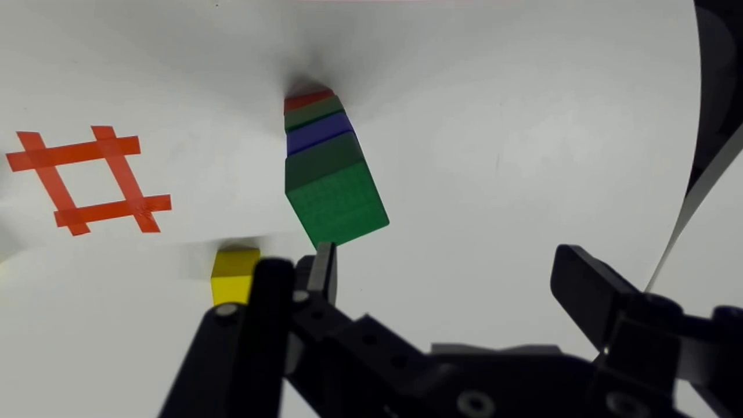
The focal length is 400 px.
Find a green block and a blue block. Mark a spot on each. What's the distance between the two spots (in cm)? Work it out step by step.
Green block: at (298, 118), depth ≈ 32.6 cm
Blue block: at (331, 126), depth ≈ 28.4 cm
Offset in the image plane ≈ 3.5 cm
Depth offset = 32.6 - 28.4 = 4.2 cm
Distance = √(offset in the image plane² + depth offset²) = √(3.5² + 4.2²) = 5.5 cm
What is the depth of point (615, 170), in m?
0.52
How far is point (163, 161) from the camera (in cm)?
40.5
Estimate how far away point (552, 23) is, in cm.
40.9
